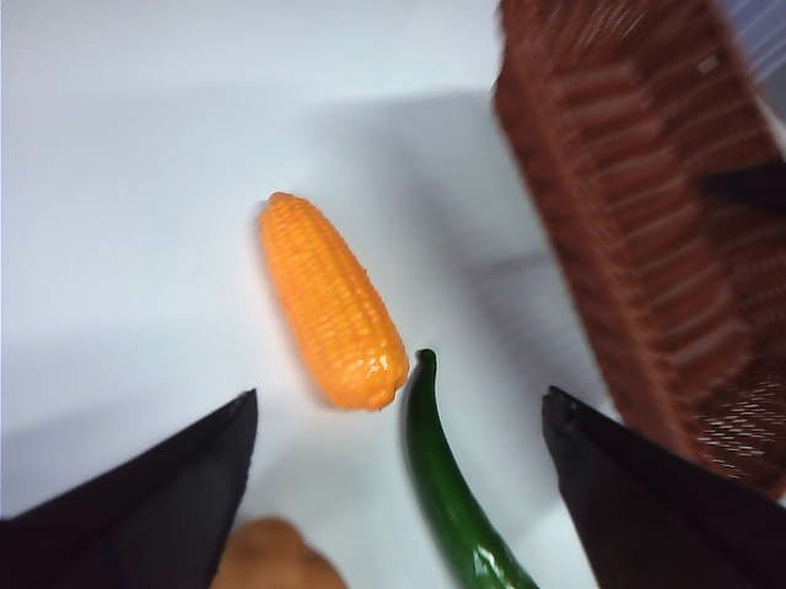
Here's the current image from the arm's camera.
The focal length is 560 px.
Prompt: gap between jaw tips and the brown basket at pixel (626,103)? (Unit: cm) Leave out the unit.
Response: 30.9

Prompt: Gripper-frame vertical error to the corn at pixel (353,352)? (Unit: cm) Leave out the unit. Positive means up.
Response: -4.8

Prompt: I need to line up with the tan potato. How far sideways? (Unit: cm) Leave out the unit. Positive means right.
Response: -5.0

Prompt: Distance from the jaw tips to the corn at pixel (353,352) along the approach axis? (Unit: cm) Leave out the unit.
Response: 12.7

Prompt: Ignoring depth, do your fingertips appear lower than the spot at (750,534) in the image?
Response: no

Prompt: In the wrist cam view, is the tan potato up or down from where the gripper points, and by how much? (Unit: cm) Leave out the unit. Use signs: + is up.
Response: -8.8

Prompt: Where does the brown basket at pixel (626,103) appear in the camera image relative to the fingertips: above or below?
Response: above

